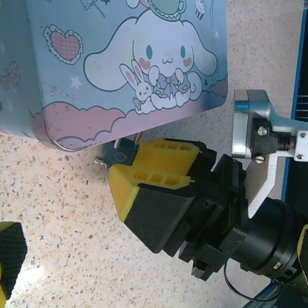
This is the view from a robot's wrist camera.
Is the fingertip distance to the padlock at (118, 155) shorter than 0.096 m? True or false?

false

